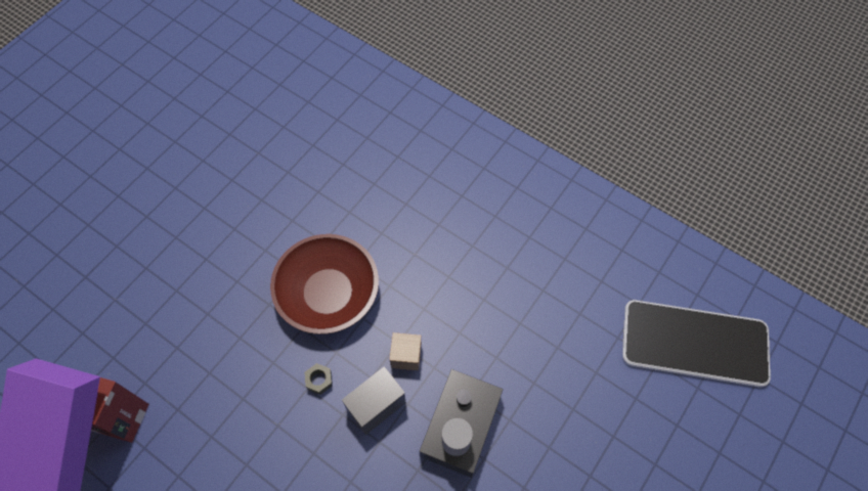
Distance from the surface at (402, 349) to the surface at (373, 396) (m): 0.059
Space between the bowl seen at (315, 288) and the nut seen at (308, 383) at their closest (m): 0.030
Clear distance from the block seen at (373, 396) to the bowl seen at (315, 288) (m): 0.059
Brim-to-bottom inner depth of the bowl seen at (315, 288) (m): 0.025
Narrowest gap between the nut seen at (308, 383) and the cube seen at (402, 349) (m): 0.061
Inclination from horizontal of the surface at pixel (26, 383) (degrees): 32
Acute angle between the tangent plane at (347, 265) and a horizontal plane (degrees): 35
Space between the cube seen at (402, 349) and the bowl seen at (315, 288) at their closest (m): 0.035
